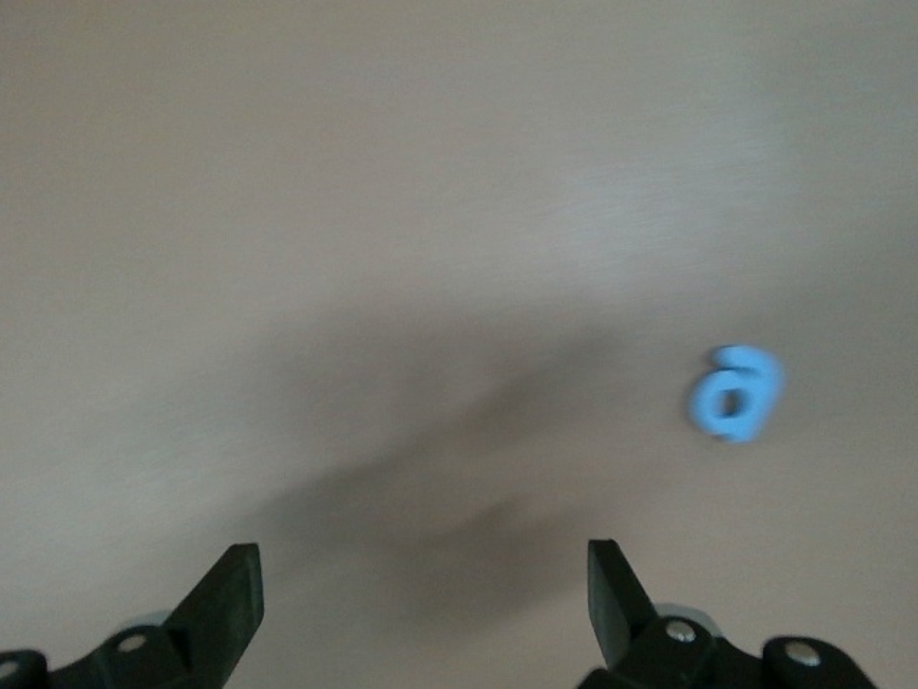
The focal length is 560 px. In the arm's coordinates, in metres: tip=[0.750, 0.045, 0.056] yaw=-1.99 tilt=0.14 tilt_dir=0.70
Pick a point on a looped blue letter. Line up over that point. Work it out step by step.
Looped blue letter: at (750, 376)
Spot straight below the gripper: (452, 488)
Error right in the picture ≈ 0.113 m
Error up in the picture ≈ 0.045 m
Picture right, in the arm's axes = (cos(yaw), sin(yaw)) = (cos(-1.99), sin(-1.99)) = (-0.407, -0.913)
Picture up, in the arm's axes = (-sin(yaw), cos(yaw)) = (0.913, -0.407)
Move = error right × picture right + error up × picture up = 0.113 × (-0.407, -0.913) + 0.045 × (0.913, -0.407) = (-0.005, -0.121) m
Target = tip + move = (0.750, 0.045) + (-0.005, -0.121) = (0.745, -0.076) m
Length of the move = √((-0.005)² + (-0.121)²) = 0.121 m
Lined up already (within 0.02 m)? 0.121 ≥ 0.02, so no
